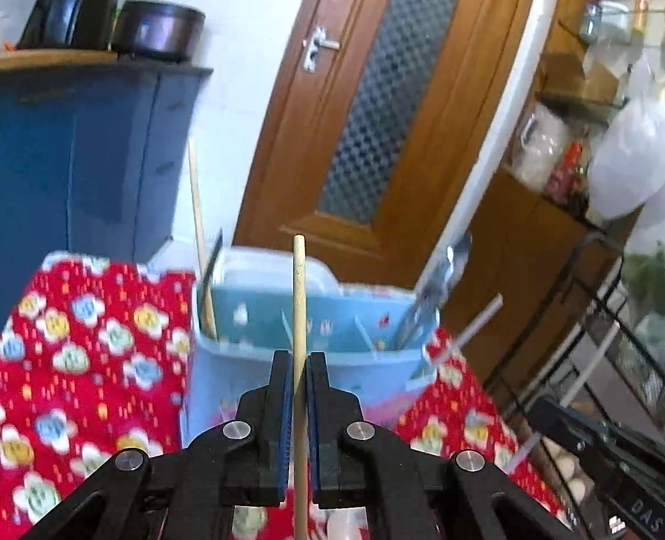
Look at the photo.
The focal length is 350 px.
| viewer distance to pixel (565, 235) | 83 centimeters |
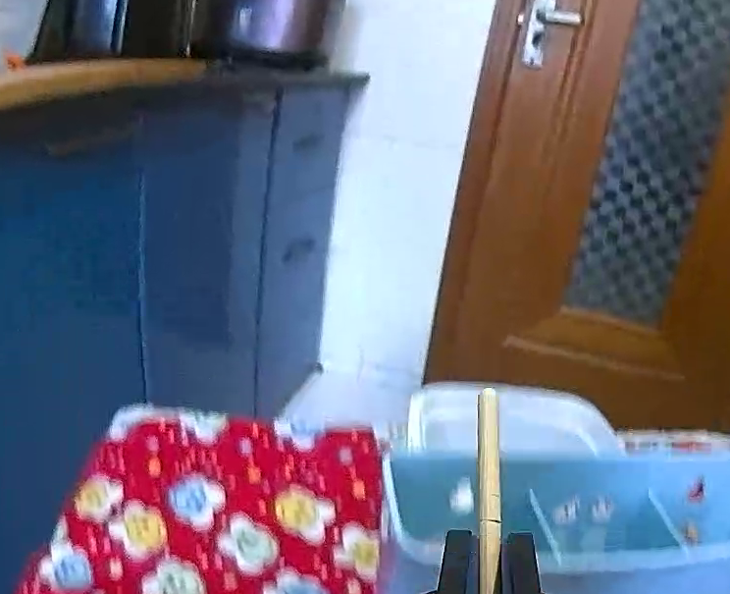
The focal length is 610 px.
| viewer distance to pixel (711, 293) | 128 centimeters |
